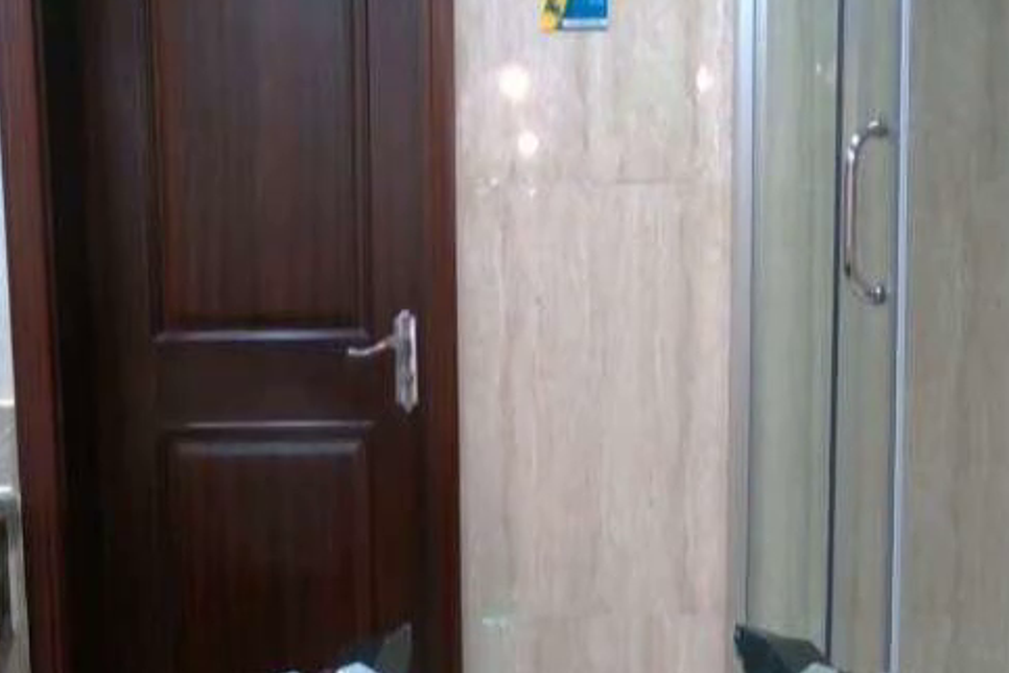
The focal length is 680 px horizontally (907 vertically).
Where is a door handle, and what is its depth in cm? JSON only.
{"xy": [400, 341], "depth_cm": 135.7}
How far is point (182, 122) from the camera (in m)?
1.347
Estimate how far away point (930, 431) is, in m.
1.292
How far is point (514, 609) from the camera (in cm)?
129.2
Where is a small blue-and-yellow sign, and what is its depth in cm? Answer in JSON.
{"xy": [571, 3], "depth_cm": 125.0}
